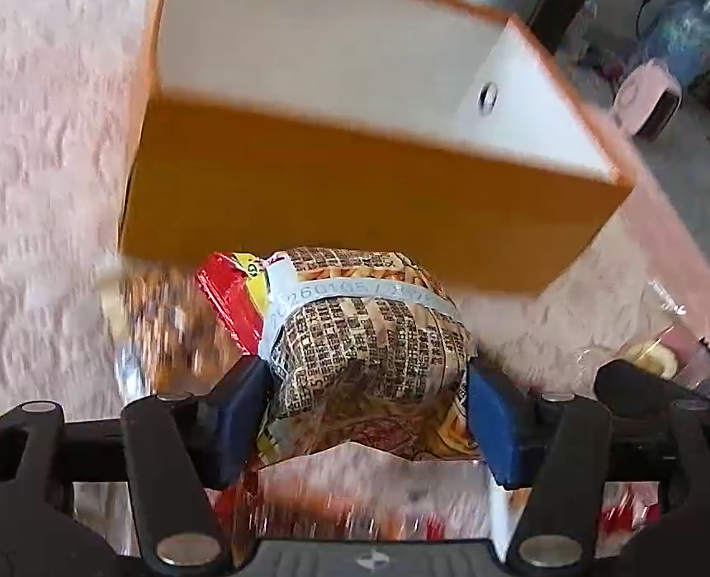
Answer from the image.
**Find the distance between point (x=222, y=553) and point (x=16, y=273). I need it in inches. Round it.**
11

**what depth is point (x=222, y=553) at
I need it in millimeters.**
65

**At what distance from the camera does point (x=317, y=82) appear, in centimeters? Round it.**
49

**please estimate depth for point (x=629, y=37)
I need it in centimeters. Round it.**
231

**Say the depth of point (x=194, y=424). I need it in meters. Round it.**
0.11

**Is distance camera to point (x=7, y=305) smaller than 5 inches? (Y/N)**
N

